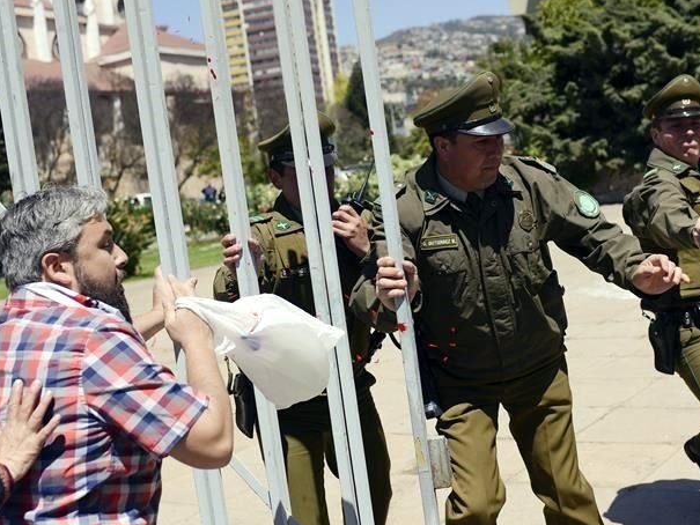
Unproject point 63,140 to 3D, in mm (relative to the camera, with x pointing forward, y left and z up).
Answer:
(46539, 11598, 4954)

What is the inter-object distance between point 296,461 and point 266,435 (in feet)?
3.19

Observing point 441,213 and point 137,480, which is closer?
point 137,480

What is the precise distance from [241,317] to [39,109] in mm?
43592

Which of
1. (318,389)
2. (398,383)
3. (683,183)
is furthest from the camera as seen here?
(398,383)

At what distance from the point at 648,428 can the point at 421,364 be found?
10.4ft

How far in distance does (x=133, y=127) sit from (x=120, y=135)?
0.62 m

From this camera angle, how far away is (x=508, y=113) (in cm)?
2503

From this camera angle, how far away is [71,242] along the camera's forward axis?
2911mm

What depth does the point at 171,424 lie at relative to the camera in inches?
103

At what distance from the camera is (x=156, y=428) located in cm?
261

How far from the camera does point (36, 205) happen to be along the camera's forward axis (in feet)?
9.73

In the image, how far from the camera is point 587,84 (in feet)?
78.7

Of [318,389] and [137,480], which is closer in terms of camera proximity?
[137,480]

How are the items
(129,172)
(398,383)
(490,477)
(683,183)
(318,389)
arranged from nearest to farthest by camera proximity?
(318,389) → (490,477) → (683,183) → (398,383) → (129,172)

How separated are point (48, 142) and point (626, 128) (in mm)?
27556

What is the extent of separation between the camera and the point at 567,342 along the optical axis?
397 inches

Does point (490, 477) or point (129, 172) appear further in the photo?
point (129, 172)

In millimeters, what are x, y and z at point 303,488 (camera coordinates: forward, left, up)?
(4533, 182, -898)

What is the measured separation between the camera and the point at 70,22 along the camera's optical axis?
3578 mm

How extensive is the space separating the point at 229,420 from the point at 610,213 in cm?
1943

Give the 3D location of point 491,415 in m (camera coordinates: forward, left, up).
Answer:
(4.38, -0.55, -0.60)

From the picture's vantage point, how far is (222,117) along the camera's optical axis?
134 inches
